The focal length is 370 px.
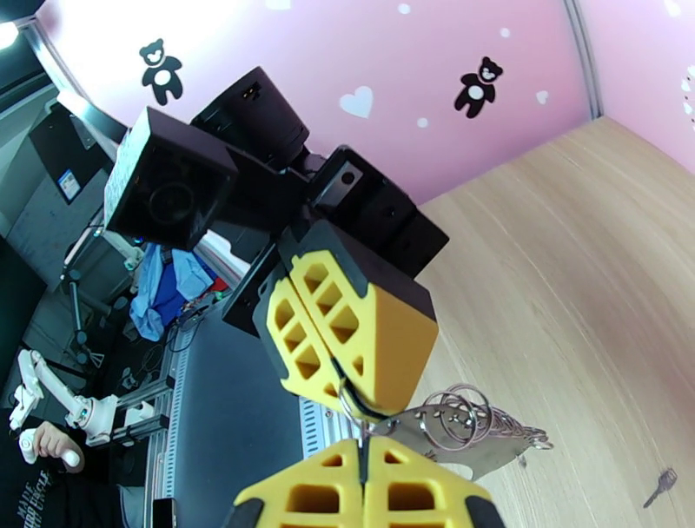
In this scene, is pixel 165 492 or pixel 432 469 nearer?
pixel 432 469

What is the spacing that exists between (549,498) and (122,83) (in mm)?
1000

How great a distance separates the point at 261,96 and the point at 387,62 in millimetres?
568

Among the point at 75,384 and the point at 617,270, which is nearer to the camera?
the point at 617,270

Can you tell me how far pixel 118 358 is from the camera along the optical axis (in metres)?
2.266

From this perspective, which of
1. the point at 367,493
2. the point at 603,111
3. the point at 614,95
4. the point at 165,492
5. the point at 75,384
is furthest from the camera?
the point at 75,384

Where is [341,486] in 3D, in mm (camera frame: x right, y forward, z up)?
(-4, 67, -45)

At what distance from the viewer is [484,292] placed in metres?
0.548

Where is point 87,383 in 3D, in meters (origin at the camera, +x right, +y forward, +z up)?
(-2.086, 2.067, -0.845)

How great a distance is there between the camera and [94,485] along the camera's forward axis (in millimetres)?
645

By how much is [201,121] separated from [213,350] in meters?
0.690

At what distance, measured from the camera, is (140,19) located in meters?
0.476

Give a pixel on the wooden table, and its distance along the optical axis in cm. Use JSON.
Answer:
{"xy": [564, 287], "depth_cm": 47.7}

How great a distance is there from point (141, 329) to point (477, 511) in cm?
109.7

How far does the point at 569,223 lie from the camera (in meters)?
0.545

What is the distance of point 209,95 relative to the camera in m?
0.620

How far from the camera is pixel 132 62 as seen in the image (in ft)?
1.744

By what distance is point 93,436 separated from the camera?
67.9 cm
